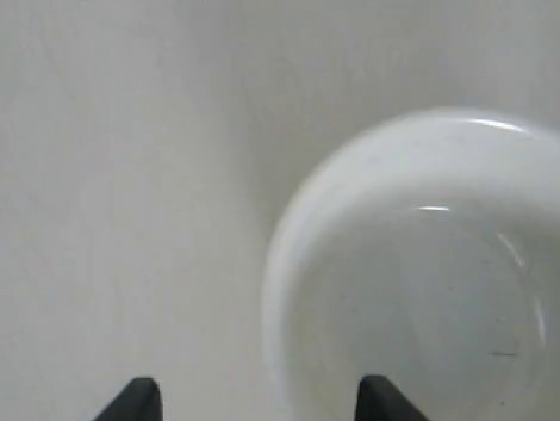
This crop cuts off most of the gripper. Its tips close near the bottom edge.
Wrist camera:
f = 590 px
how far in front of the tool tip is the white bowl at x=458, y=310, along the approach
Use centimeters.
about 8.9 cm
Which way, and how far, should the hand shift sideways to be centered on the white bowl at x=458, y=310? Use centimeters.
7.1 cm to the right
